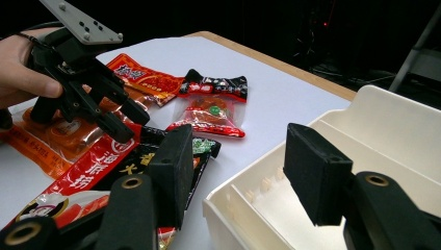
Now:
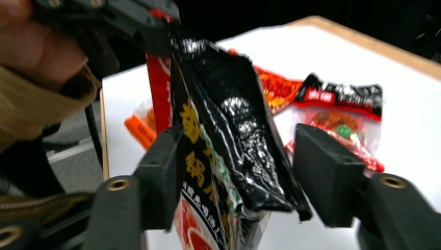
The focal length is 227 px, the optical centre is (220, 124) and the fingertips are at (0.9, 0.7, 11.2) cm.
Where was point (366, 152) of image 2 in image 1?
[231, 124]
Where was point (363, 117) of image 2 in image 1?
[233, 100]
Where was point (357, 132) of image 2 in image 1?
[224, 110]
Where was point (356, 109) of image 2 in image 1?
[228, 95]
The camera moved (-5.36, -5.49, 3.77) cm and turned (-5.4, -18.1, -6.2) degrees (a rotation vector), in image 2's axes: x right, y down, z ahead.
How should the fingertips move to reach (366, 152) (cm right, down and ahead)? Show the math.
Same point in image 1: (231, 124)
Lens distortion: small
With the camera's turn undone = (231, 124) rotated by (5.4, 18.1, 6.2) degrees = (308, 107)
Shift in x = 308 - 366 = -58 px
Pixels from centre = 308 - 220 = 88 px
Depth = (focal length · move right - pixels from centre · move ahead) / shift = (227 · (-5.36) - 88 · 3.77) / (-58) = (-1216.72 - 331.76) / (-58) = -1548.48 / (-58) = 26.7 cm
Right of the camera ≈ 17.4 cm
Down from the camera ≈ 3.3 cm
From the fingertips = (right, down, depth) - fingertips = (17.4, 3.3, 26.7) - (0.9, 0.7, 11.2) = (16.5, 2.6, 15.5) cm
If I closed now, would that point be between the fingertips? no
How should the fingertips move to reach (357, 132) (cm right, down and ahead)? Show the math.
Same point in image 1: (224, 110)
Lens distortion: small
With the camera's turn undone = (224, 110) rotated by (5.4, 18.1, 6.2) degrees = (302, 91)
Shift in x = 302 - 357 = -55 px
Pixels from centre = 302 - 220 = 82 px
Depth = (focal length · move right - pixels from centre · move ahead) / shift = (227 · (-5.36) - 82 · 3.77) / (-55) = (-1216.72 - 309.14) / (-55) = -1525.86 / (-55) = 27.7 cm
Right of the camera = (x - centre x) · depth / focal length = (357 - 220) · 27.7 / 227 = 16.7 cm
Down from the camera = (y - centre y) · depth / focal length = (132 - 124) · 27.7 / 227 = 1.0 cm
From the fingertips = (right, down, depth) - fingertips = (16.7, 1.0, 27.7) - (0.9, 0.7, 11.2) = (15.8, 0.3, 16.5) cm
If I closed now, would that point be between the fingertips? no
